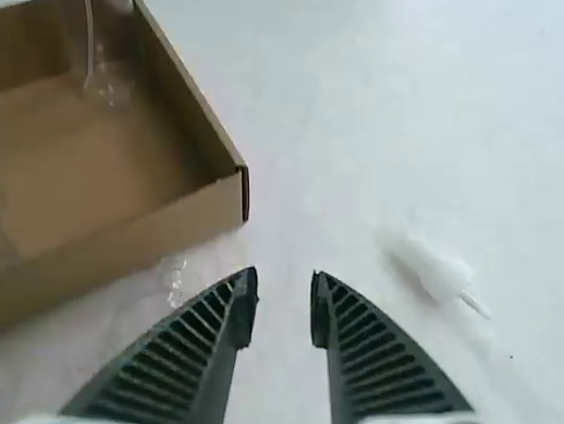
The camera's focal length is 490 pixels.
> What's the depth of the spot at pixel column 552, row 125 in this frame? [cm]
Roughly 32.6 centimeters.
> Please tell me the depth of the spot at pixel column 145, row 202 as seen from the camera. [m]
Roughly 0.277 meters.
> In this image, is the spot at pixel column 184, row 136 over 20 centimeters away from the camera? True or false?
True.
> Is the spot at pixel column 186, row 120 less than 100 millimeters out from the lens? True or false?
False.
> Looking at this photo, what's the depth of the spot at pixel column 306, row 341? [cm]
Roughly 23.9 centimeters.
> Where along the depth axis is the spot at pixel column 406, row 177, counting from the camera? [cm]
Roughly 29.6 centimeters.
